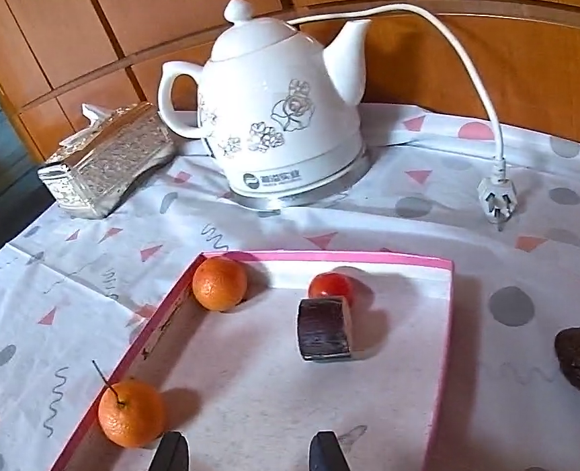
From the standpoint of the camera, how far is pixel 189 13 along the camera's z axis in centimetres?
53.1

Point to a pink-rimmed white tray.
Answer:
[435, 373]

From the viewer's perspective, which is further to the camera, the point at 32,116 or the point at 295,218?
the point at 32,116

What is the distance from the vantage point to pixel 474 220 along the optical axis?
0.304 meters

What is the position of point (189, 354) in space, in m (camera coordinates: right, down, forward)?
(-0.067, 0.079, 0.263)

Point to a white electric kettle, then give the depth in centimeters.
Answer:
(284,124), 34.3 centimeters

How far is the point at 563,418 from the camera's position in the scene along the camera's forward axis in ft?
0.538

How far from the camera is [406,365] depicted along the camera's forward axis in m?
0.214

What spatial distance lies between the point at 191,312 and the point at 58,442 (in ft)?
0.452

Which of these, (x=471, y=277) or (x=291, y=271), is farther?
(x=291, y=271)

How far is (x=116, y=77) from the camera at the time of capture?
721 millimetres

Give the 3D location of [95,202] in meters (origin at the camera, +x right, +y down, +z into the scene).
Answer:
(-0.252, -0.053, 0.504)

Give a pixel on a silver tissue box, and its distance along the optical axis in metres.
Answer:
[106, 164], 0.507 metres

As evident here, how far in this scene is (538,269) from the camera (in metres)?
0.235

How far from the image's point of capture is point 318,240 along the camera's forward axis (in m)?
0.319

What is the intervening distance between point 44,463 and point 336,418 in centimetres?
20.3

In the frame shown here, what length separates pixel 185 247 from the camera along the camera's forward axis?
0.379 metres

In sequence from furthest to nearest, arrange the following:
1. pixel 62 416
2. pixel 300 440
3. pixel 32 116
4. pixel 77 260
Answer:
pixel 32 116, pixel 77 260, pixel 62 416, pixel 300 440

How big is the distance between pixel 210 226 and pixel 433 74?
0.281 m

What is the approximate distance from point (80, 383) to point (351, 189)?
0.291 m
